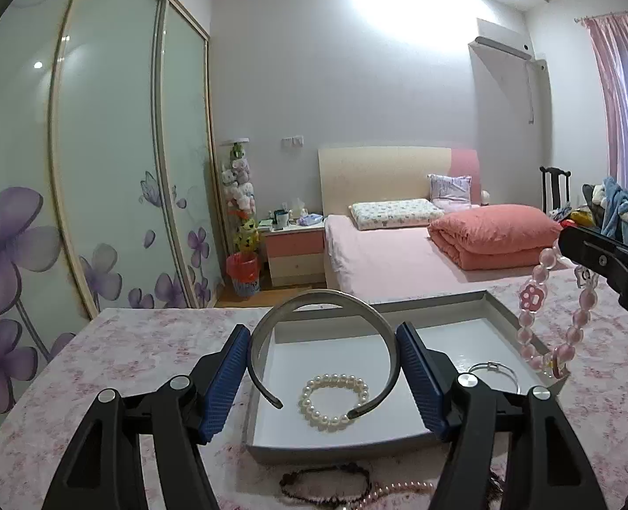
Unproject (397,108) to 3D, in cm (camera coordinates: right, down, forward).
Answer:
(70.5, -125.9, 199.7)

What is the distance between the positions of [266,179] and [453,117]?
1786 mm

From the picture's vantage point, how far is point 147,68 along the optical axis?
1.009 m

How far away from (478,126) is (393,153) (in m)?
0.985

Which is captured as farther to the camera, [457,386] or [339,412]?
[339,412]

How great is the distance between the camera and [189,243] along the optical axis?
5.331 ft

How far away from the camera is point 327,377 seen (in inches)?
10.75

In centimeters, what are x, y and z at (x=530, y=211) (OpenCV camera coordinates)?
(119.7, -25.1, 114.0)

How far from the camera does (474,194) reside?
2136 mm

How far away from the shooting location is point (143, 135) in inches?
43.75

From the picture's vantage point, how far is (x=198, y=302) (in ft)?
5.482

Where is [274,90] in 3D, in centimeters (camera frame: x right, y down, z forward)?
(-33.8, -136.2, 194.0)

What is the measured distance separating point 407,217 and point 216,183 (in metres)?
1.545

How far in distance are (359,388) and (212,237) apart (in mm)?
2028

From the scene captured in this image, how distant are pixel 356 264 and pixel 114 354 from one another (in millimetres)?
1155

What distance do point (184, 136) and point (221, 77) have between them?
79.1cm

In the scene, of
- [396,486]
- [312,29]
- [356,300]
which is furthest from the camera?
[312,29]

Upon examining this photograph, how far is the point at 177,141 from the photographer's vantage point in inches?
57.69

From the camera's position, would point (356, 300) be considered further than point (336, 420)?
No

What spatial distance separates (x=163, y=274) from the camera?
131.8cm

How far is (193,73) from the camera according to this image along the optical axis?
61.90 inches

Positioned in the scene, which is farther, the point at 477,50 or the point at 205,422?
the point at 477,50

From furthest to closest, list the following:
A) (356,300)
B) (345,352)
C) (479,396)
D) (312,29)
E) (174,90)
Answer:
(312,29)
(174,90)
(345,352)
(356,300)
(479,396)
